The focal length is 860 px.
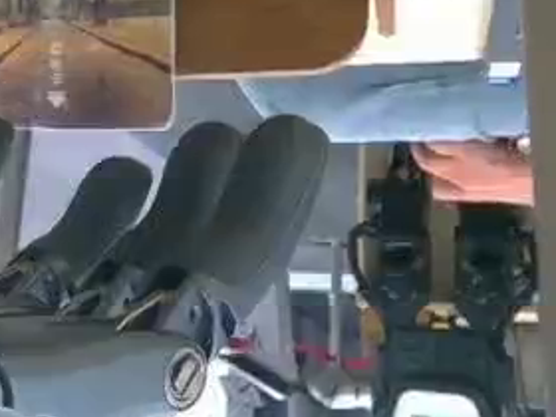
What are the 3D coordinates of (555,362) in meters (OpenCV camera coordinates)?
(0.071, 0.040, 0.247)

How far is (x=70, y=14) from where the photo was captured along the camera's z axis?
0.580ft

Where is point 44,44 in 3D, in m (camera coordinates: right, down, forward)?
(-0.050, -0.035, 0.179)

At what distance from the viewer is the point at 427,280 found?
2.049m

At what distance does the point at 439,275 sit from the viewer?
6.775 feet

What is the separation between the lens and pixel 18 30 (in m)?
0.179

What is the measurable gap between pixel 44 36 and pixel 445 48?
0.373 m

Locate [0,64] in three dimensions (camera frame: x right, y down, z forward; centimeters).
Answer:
(-6.1, -3.2, 18.1)

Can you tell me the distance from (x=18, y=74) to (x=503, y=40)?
14.19 inches

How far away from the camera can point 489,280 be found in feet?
6.612

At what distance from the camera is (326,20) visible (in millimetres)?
180

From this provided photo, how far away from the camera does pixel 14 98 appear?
0.598 feet

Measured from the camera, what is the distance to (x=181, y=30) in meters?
0.185

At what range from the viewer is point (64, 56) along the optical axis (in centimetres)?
17.9
